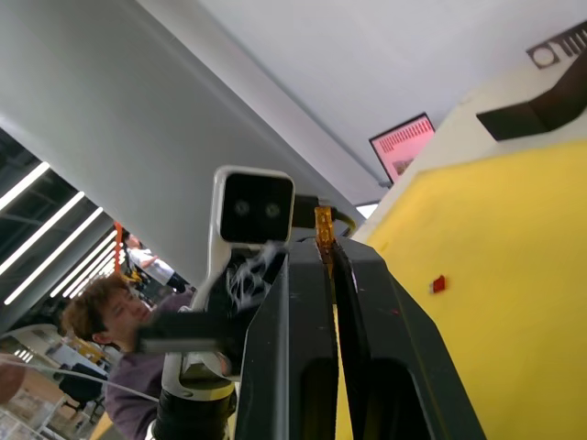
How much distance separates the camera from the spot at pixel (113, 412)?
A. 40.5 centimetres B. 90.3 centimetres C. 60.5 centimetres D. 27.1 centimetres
B
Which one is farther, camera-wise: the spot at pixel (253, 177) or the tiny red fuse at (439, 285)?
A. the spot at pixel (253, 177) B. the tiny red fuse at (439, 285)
B
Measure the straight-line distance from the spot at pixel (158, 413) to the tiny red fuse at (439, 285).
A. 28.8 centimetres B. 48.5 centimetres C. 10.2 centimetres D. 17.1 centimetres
A
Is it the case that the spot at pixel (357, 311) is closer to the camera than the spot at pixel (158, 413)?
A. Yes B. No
A
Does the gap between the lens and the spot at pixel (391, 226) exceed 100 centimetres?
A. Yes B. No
B
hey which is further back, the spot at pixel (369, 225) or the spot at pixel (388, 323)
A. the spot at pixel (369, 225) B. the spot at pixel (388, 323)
A
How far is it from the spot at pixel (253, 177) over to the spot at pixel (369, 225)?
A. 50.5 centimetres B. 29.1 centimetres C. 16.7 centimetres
A
